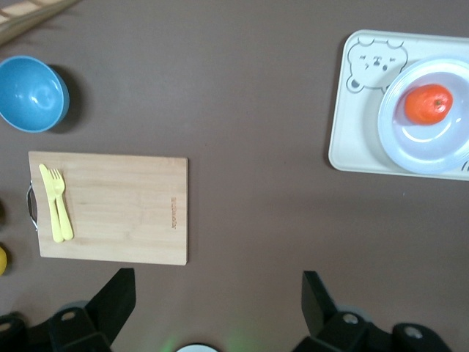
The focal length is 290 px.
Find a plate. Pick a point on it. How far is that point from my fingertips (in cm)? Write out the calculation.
Where the fingertips would meet: pixel (218, 286), depth ≈ 16.4 cm
Plate: pixel (435, 148), depth ≈ 57.5 cm
Forward = object depth − fingertip depth = 57.5 − 16.4 = 41.1 cm
Right of the fingertips ≈ 41.7 cm
Down from the fingertips ≈ -12.5 cm
Straight-line distance = √(forward² + right² + down²) = √(41.1² + 41.7² + (-12.5)²) = 59.9 cm
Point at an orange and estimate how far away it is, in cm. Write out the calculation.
Position in the image: (429, 103)
Edge pixels: (428, 84), (428, 124)
Apparent size = 124 − 84 = 40 px
Real size ≈ 7.2 cm
Depth = focal length × real size / apparent size = 290 × 7.2 / 40 = 52.2 cm
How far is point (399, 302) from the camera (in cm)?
65.1
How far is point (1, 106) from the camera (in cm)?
52.8
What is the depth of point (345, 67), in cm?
54.7
